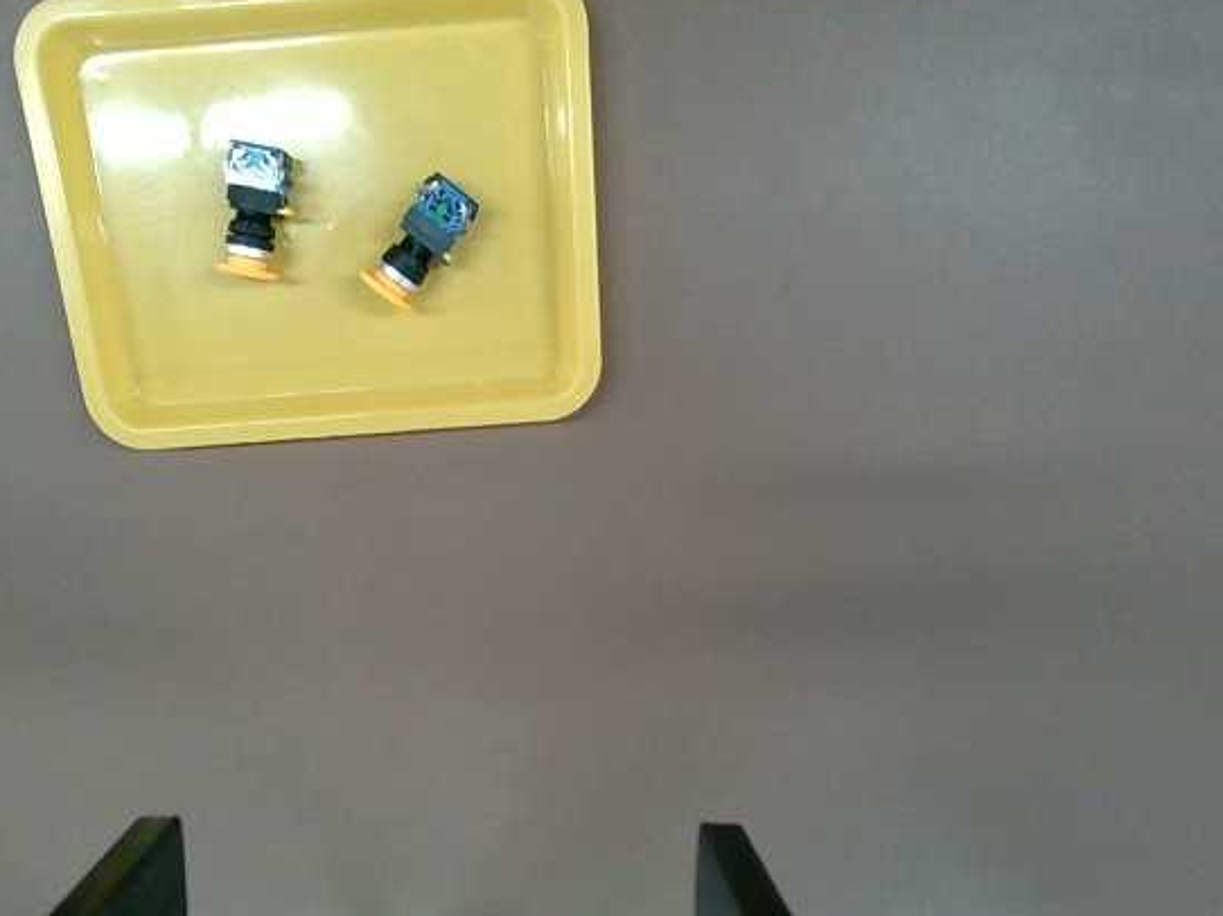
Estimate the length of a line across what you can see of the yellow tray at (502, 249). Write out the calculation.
Actual span ≈ 33.4 cm
Edges: (48, 226), (593, 188)
Apparent span = √((593 − 48)² + (226 − 188)²) = 546 px
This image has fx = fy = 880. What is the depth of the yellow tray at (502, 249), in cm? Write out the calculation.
Depth = focal length × actual span ÷ apparent span = 880 × 33.4 ÷ 546 = 53.8 cm
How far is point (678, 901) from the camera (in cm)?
70.6
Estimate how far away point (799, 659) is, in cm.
64.4
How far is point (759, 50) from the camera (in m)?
0.528
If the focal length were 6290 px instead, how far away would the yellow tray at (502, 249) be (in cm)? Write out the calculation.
Depth = focal length × actual span ÷ apparent span = 6290 × 33.4 ÷ 546 = 384.8 cm
